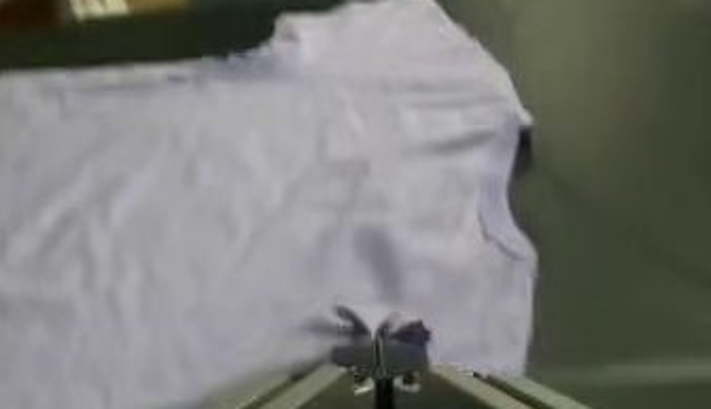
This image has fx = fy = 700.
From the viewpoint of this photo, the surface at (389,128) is 0.478 m away.
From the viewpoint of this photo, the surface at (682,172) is 0.400 m away.
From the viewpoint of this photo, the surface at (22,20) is 1.376 m away.
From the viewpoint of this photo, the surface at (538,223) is 0.385 m away.
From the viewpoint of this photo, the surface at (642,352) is 0.307 m away.
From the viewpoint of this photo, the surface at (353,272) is 0.372 m away.
